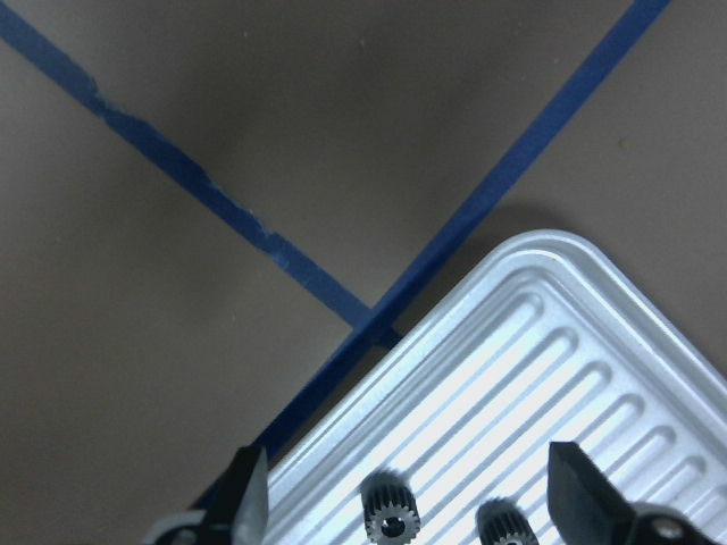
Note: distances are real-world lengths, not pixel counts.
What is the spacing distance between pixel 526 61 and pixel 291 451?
0.166 m

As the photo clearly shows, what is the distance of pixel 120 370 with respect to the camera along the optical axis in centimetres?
20.3

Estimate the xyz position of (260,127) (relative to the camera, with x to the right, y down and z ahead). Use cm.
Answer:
(-3.9, -5.1, 18.9)

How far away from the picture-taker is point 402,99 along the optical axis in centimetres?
18.9

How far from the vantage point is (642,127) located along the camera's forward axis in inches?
7.60

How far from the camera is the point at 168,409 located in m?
0.206

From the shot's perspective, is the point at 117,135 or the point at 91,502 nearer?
the point at 117,135

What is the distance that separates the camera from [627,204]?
19.8cm

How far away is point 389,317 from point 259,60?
10.5 cm

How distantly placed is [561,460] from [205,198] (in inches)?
5.71

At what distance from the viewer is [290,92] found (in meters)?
0.187

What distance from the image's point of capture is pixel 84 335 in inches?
7.88

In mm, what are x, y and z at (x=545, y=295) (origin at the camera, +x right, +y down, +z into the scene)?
(67, 10, 200)

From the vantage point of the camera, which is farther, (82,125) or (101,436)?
(101,436)

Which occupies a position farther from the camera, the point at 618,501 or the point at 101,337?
the point at 101,337

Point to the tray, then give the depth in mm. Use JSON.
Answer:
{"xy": [544, 341], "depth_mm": 203}

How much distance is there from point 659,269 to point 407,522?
0.454 ft

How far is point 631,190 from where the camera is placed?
19.7cm
